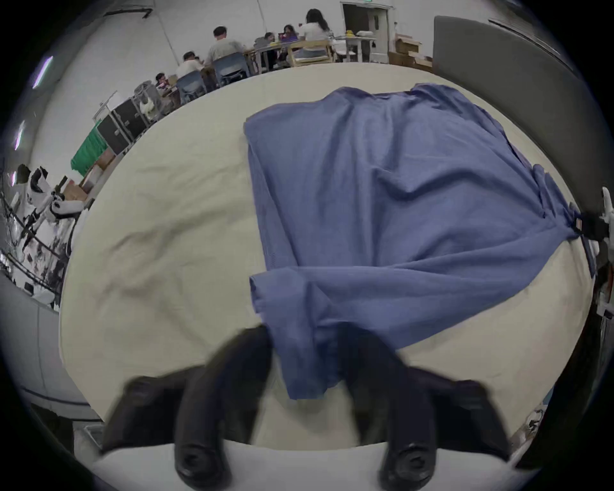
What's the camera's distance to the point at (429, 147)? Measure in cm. I'd say 19.8 cm.
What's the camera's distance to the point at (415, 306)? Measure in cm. I'd say 9.1 cm.
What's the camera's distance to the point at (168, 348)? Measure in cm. I'd say 12.9 cm.
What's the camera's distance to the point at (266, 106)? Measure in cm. I'd say 33.7 cm.
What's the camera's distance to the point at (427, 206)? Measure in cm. I'd say 15.1 cm.
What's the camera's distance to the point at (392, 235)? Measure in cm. I'd say 14.7 cm.
